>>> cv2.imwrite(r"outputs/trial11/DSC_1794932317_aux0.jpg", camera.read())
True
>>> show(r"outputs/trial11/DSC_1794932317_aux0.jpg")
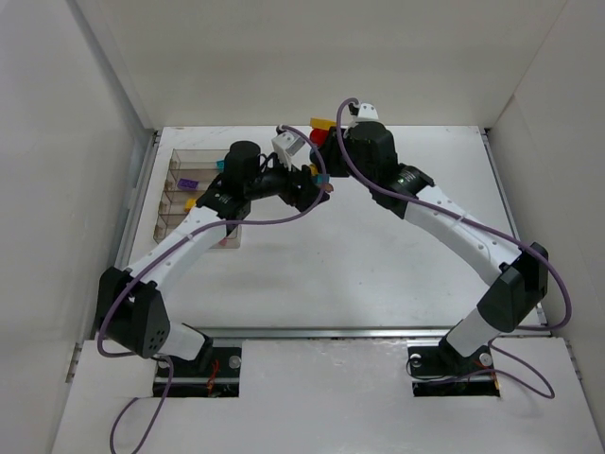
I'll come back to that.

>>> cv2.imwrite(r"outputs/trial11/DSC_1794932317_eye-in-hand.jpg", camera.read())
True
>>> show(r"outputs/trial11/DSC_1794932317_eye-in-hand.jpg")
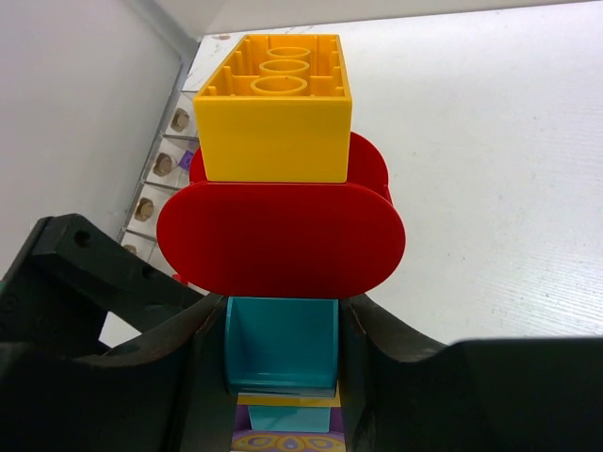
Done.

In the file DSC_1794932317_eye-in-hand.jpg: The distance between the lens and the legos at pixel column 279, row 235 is 9 centimetres.
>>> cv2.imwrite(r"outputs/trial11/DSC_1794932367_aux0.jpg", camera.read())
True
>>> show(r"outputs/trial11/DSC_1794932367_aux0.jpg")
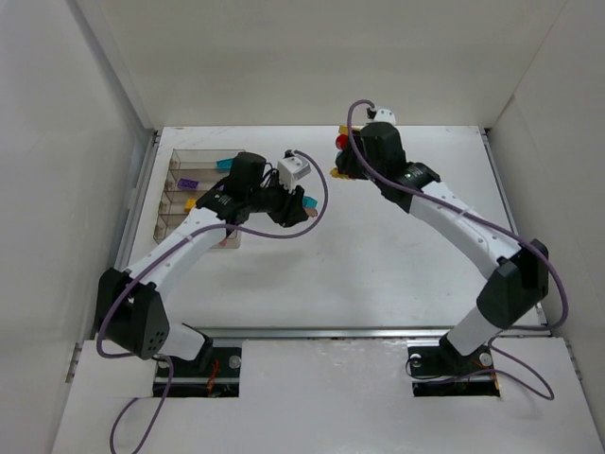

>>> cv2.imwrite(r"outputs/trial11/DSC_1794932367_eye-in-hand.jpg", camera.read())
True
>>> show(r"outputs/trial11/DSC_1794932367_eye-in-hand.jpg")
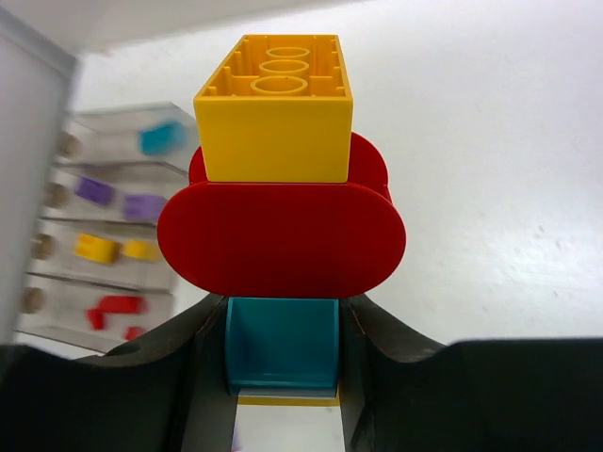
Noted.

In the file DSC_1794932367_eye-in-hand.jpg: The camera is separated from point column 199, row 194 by 8 centimetres.
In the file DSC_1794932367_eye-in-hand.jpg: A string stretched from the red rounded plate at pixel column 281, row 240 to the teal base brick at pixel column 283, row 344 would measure 4 centimetres.
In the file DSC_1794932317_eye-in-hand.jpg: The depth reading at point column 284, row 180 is 8 centimetres.
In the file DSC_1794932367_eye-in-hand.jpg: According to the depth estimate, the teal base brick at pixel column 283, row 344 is 11 centimetres from the camera.
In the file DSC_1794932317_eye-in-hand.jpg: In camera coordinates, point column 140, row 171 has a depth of 77 centimetres.
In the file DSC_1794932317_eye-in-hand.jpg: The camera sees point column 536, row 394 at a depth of 3 centimetres.
